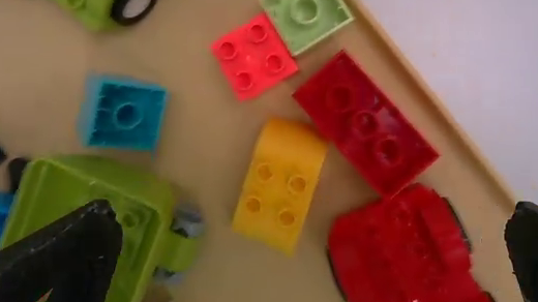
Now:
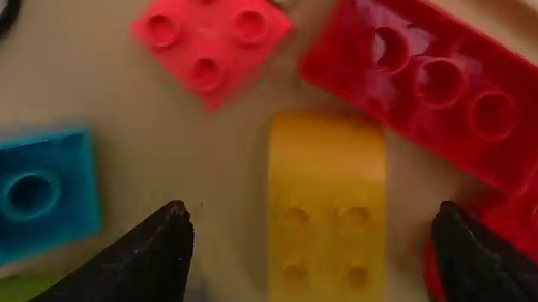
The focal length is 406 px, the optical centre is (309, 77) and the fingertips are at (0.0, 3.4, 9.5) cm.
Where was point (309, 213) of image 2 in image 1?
[272, 172]
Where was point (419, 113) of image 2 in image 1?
[350, 139]
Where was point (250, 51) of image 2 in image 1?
[270, 77]
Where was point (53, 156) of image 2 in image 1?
[144, 99]
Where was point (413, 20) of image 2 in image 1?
[361, 87]
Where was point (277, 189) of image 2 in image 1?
[259, 154]
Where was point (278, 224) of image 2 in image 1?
[253, 173]
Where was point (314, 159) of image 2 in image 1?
[284, 144]
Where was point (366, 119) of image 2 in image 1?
[321, 134]
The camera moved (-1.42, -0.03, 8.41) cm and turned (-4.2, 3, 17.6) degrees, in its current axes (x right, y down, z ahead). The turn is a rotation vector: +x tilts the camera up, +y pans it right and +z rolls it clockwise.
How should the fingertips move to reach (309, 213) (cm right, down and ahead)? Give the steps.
In image 1: (272, 172)
Lens distortion: small
Corrected for the turn = (272, 172) rotated by (4.2, -3, -17.6) degrees = (277, 152)
Disparity in y = 152 - 213 = -61 px
Pixels from centre = 152 - 77 = 75 px
Depth = (focal length * move down - pixels from centre * move ahead) / disparity = (406 * (-0.03) - 75 * 8.41) / (-61) = (-12.18 - 630.75) / (-61) = -642.93 / (-61) = 10.5 cm
Right of the camera = (x - centre x) * depth / focal length = (309 - 309) * 10.5 / 406 = 0.0 cm
Down from the camera = (y - centre y) * depth / focal length = (213 - 77) * 10.5 / 406 = 3.5 cm
Offset = (right, down, depth) - fingertips = (0.0, 3.5, 10.5) - (0.0, 3.4, 9.5) = (0.0, 0.1, 1.0) cm
Between the fingers? maybe
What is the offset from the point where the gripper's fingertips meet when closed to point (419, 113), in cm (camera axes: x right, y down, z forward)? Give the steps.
In image 1: (350, 139)
Lens distortion: small
Corrected for the turn = (350, 139) rotated by (4.2, -3, -17.6) degrees = (341, 97)
Disparity in x = 341 - 419 = -78 px
Pixels from centre = 341 - 309 = 32 px
Depth = (focal length * move right - pixels from centre * move ahead) / disparity = (406 * (-1.42) - 32 * 8.41) / (-78) = (-576.52 - 269.12) / (-78) = -845.64 / (-78) = 10.8 cm
Right of the camera = (x - centre x) * depth / focal length = (419 - 309) * 10.8 / 406 = 2.9 cm
Down from the camera = (y - centre y) * depth / focal length = (113 - 77) * 10.8 / 406 = 1.0 cm
Offset = (right, down, depth) - fingertips = (2.9, 1.0, 10.8) - (0.0, 3.4, 9.5) = (2.9, -2.4, 1.3) cm
Between the fingers? no
